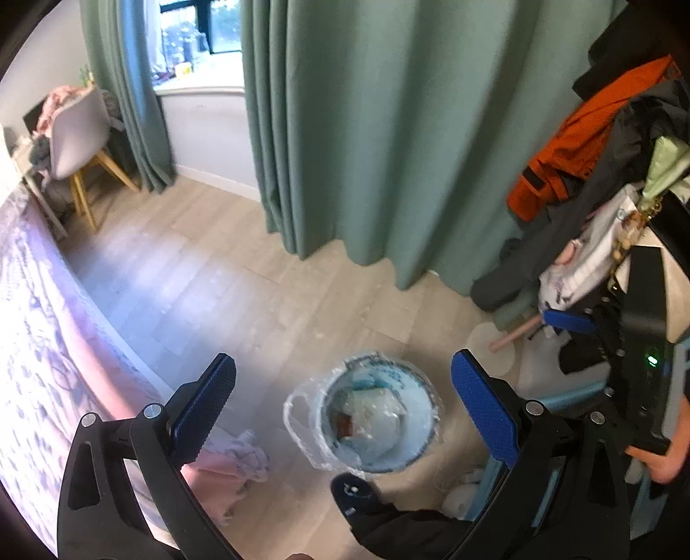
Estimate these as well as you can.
* **pixel of the light blue trash bin:** <421, 448>
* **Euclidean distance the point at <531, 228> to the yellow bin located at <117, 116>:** Not in frame
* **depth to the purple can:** Not in frame
